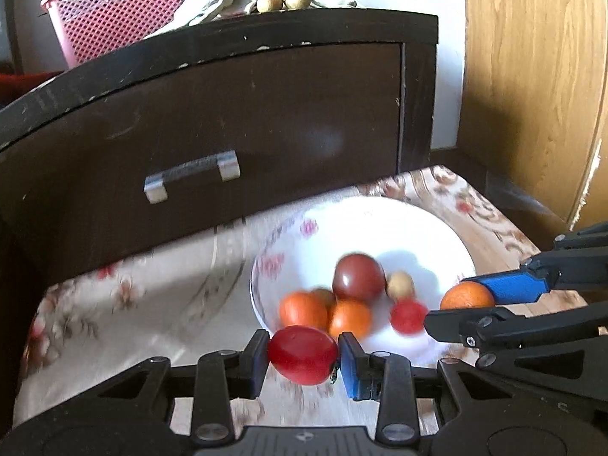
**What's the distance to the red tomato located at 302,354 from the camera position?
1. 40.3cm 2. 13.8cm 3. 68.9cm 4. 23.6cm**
2. 13.8cm

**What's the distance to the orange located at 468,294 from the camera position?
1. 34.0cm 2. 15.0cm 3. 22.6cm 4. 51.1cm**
2. 15.0cm

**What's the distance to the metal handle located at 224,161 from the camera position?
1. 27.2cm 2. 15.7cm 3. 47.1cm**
1. 27.2cm

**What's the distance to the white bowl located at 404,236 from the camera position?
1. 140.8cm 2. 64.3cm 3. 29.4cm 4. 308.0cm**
3. 29.4cm

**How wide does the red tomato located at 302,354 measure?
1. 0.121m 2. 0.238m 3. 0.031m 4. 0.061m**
3. 0.031m

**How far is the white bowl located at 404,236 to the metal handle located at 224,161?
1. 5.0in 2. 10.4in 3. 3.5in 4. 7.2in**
4. 7.2in

